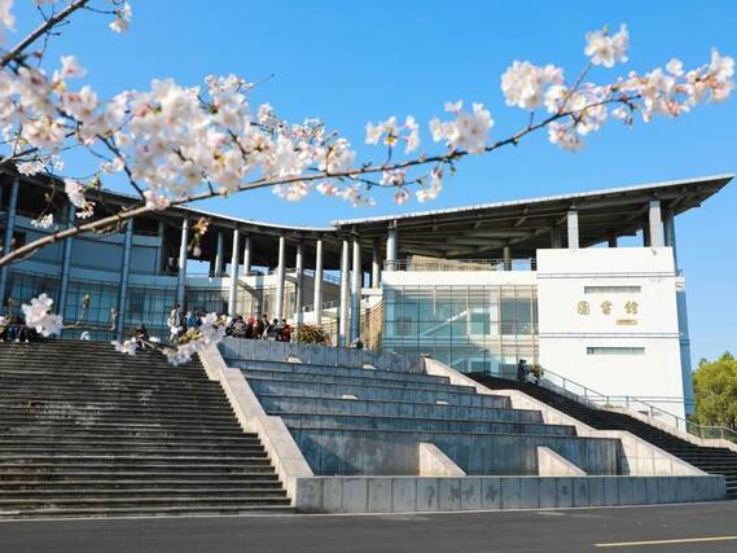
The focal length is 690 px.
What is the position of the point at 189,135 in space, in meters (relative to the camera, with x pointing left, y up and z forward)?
(0.89, 0.70, 3.42)

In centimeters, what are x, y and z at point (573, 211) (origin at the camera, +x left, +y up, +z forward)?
(-1251, 396, 4186)

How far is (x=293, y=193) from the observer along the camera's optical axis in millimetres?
4684

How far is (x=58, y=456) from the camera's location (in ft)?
45.4

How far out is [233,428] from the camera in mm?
17233

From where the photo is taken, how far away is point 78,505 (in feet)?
40.0

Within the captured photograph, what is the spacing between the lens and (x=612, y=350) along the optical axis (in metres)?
37.6

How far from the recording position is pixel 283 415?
1750 centimetres

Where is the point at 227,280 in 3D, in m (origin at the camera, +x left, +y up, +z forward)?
(11.81, -0.33, 57.54)

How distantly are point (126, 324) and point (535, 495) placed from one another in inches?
1768

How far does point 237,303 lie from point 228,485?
45235 millimetres

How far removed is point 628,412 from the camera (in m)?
32.1

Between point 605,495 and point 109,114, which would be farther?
point 605,495

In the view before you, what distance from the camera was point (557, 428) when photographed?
22308 millimetres

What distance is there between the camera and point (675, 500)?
1809 cm

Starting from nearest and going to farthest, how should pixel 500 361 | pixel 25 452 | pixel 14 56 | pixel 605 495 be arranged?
pixel 14 56
pixel 25 452
pixel 605 495
pixel 500 361

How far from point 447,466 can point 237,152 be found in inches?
548

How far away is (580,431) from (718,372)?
1709 inches

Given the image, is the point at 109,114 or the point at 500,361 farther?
the point at 500,361

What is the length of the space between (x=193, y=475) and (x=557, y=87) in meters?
12.4

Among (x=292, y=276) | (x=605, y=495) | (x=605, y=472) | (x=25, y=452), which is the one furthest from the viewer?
(x=292, y=276)

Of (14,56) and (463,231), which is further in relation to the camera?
(463,231)

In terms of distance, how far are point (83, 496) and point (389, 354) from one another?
1815 centimetres
